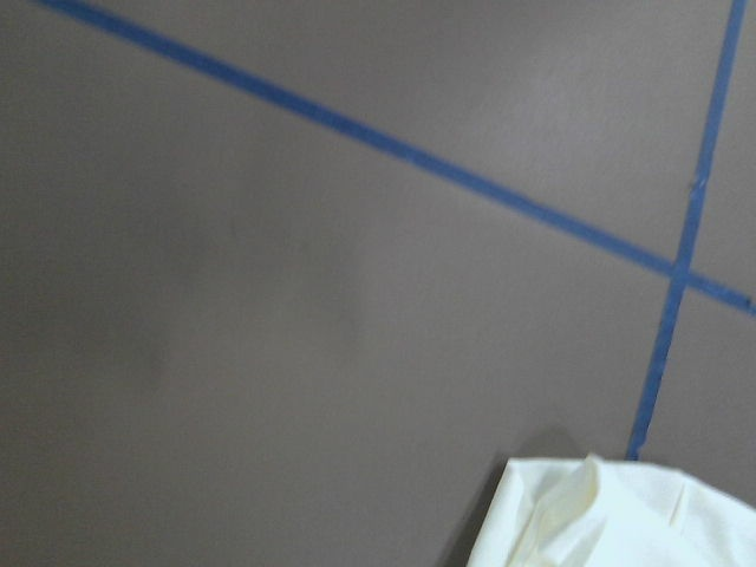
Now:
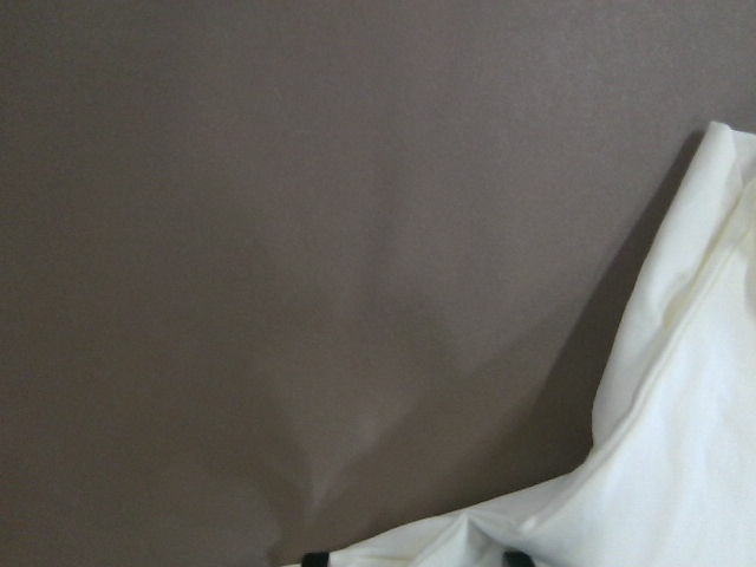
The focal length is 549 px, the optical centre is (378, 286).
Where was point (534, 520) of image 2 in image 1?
out of view
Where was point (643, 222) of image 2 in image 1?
[463, 543]
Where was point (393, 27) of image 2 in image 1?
[270, 434]
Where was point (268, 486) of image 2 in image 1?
out of view
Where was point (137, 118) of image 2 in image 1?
[86, 532]
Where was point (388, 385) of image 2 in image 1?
out of view
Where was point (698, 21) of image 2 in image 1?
[495, 387]
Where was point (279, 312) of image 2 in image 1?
out of view
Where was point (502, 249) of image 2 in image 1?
out of view
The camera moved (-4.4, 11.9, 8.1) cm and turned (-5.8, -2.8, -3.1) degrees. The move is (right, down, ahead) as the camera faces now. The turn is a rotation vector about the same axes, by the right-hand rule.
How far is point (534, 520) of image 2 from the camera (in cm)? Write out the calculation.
In image 1: out of view, so can't triangulate
Estimated depth ≈ 13.9 cm
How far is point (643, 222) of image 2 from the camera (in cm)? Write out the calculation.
In image 1: (463, 543)
Lens distortion: small
With the camera's turn undone = (463, 543) rotated by (5.8, 2.8, 3.1) degrees = (474, 485)
Shift in y = 485 − 222 = 263 px
Pixels from centre = 485 − 286 = 199 px
Depth = (focal length × move down − pixels from centre × move ahead) ÷ shift = (549 × 11.9 − 199 × 8.1) ÷ 263 = (6533.1 − 1611.9) ÷ 263 = 4921.2 ÷ 263 = 18.7 cm
